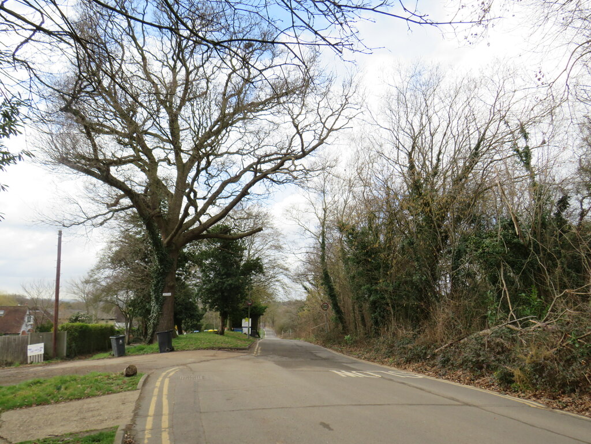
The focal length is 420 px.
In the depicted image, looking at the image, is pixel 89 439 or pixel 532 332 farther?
pixel 532 332

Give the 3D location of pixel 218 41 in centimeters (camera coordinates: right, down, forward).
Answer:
(-95, -221, 520)

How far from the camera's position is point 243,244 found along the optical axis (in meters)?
37.2

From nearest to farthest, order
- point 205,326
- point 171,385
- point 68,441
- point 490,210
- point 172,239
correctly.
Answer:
1. point 68,441
2. point 171,385
3. point 490,210
4. point 172,239
5. point 205,326

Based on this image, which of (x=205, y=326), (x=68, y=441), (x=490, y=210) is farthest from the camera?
(x=205, y=326)

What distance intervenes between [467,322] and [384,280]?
20.6 feet

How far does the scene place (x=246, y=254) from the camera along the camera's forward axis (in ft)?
144

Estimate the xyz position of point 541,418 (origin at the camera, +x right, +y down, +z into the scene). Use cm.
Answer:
(418, 334, 721)

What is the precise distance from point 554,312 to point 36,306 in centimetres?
5266

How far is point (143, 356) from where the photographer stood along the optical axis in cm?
1884

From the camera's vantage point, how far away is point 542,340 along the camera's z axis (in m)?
10.3

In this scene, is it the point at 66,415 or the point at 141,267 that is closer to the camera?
the point at 66,415

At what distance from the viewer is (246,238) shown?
44.0 meters

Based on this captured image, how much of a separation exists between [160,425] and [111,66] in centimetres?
539

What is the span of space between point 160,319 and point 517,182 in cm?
1796

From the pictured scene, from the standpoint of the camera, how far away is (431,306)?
59.1ft

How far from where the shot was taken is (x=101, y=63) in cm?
580

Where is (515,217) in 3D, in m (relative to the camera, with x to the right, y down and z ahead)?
(7.08, -0.14, 13.62)

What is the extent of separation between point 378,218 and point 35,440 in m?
17.1

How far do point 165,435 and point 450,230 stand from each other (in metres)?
14.0

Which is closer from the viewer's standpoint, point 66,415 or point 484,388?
point 66,415

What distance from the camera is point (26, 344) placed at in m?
23.4

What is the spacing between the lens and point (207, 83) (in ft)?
32.1
